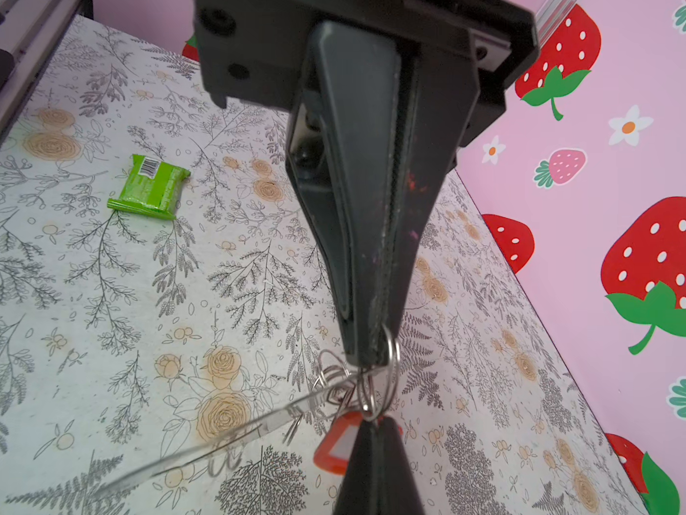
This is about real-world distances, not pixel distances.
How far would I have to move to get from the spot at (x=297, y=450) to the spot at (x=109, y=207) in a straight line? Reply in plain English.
distance from the spot at (x=297, y=450) to the spot at (x=109, y=207) is roughly 0.261 meters

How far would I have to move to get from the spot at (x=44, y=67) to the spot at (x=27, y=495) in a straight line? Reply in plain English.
distance from the spot at (x=44, y=67) to the spot at (x=27, y=495) is roughly 0.403 meters

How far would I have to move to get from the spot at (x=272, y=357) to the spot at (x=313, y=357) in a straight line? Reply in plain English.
distance from the spot at (x=272, y=357) to the spot at (x=313, y=357) is roughly 0.040 meters

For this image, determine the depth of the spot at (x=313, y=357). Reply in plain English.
From the look of it, the spot at (x=313, y=357) is 0.327 meters from the camera.

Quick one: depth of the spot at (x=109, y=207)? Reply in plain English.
From the viewpoint of this photo, the spot at (x=109, y=207) is 0.322 meters away.

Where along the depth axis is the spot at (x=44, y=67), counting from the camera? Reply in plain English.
The distance from the camera to the spot at (x=44, y=67) comes out to 0.396 meters.

